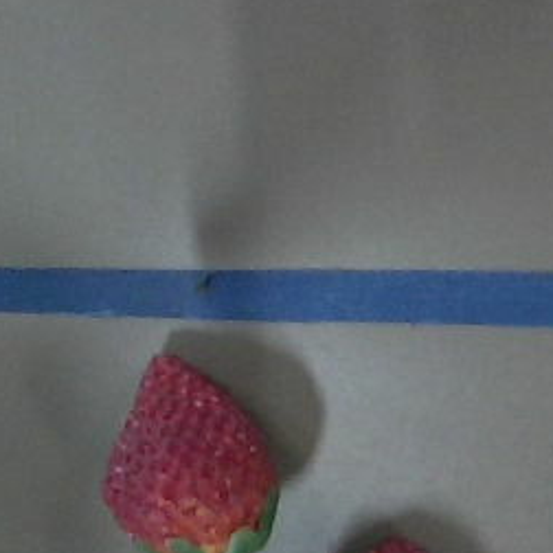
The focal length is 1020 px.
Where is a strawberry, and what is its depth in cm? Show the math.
Location: (194, 481)
Endpoints: (116, 440), (276, 507)
Size in pixels = sqrt((276 - 116)**2 + (507 - 440)**2) = 173 px
Physical size ~ 3.1 cm
Distance from the camera = focal length * physical size / size in pixels = 1020 * 3.1 / 173 = 18.3 cm
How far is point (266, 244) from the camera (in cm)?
18.5
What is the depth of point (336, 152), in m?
0.175
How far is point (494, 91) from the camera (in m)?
0.163
